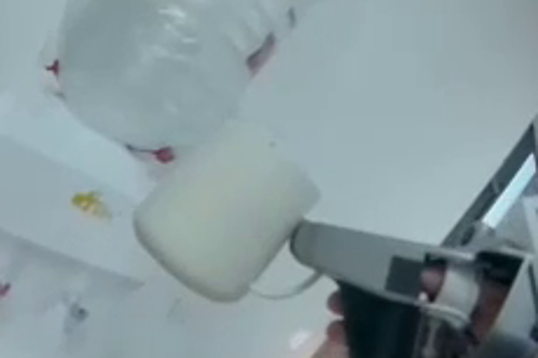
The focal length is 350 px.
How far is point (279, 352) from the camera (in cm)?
148.3
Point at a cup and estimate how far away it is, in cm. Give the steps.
Position in the image: (223, 211)
Opposite edges: (171, 275), (275, 148)
Span in the image = √((275 - 171)² + (275 - 148)²) = 164 px
True span ≈ 9.0 cm
Depth = focal length × true span / span in the image = 350 × 9.0 / 164 = 19.2 cm
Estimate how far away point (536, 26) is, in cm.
149.3
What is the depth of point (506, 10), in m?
1.306
